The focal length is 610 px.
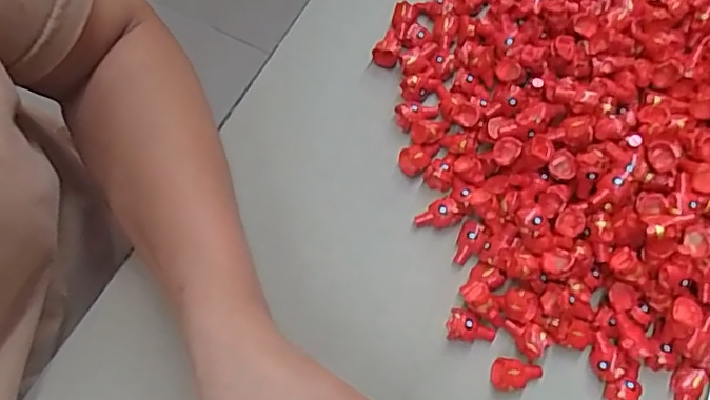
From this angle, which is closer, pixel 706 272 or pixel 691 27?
pixel 706 272

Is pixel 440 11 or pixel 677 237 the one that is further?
pixel 440 11

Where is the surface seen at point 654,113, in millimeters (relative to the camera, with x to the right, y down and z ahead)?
(173, -50, 356)

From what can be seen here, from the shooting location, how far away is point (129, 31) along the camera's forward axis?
34.1 centimetres

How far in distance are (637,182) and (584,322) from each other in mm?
80

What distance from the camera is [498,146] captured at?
351 millimetres

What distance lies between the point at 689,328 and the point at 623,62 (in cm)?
16.1

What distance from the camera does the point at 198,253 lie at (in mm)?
298

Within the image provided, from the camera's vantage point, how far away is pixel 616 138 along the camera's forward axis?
33.7cm

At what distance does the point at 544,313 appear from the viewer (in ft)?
1.080

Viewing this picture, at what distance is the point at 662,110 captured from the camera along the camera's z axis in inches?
13.86

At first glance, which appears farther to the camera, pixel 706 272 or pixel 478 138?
pixel 478 138

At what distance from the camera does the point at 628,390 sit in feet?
1.038

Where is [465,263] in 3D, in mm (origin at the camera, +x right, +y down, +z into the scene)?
(63, 36, 350)

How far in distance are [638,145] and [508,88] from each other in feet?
0.257

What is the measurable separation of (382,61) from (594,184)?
15.2cm

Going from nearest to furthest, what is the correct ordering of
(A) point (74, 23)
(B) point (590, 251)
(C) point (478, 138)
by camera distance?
(A) point (74, 23) → (B) point (590, 251) → (C) point (478, 138)

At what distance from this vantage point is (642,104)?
366 millimetres

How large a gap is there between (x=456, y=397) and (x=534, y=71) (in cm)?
19.7

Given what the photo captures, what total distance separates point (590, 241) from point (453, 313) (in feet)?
0.272

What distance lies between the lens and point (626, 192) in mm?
326

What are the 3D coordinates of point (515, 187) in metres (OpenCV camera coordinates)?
(0.090, -0.007, 0.344)

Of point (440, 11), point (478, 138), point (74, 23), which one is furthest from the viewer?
point (440, 11)
